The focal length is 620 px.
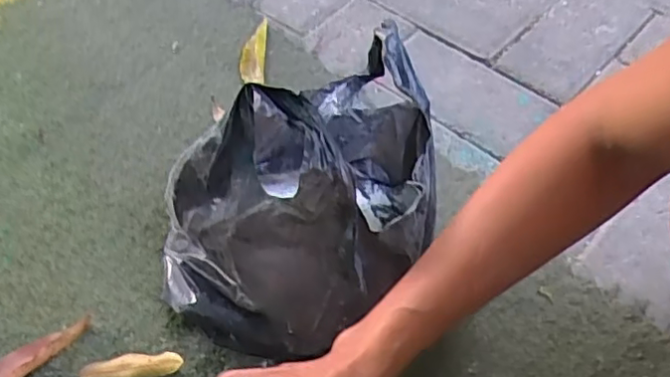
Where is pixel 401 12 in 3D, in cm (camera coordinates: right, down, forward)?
(8.5, -22.6, 79.6)

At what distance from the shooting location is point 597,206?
14.79 inches

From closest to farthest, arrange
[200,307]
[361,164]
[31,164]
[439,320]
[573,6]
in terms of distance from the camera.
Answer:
1. [439,320]
2. [200,307]
3. [361,164]
4. [31,164]
5. [573,6]

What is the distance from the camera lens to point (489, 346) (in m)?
0.54

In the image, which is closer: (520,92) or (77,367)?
(77,367)

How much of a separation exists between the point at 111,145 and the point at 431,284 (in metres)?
0.45

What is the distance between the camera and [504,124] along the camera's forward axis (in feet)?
2.24

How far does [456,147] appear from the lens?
2.187 ft

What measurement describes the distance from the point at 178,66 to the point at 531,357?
1.710 ft

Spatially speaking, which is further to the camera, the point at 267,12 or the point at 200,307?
the point at 267,12

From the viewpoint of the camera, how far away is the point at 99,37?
2.617 feet

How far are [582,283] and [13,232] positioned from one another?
555mm

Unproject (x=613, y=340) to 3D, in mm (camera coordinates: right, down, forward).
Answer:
(242, 132, 537)

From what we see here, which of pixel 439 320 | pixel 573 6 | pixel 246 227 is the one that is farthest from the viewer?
pixel 573 6

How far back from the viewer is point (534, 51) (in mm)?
742

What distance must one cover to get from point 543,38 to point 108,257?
1.819 feet

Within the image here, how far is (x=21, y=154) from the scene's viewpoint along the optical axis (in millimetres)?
688

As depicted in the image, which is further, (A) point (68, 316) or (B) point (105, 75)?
(B) point (105, 75)

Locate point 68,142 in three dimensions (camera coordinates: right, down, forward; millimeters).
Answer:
(-298, -51, 690)

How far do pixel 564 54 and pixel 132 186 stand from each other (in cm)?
51.7

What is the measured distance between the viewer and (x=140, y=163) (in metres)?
0.67

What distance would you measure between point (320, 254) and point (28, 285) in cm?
31.7

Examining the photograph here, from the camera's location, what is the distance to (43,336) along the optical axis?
0.56 m
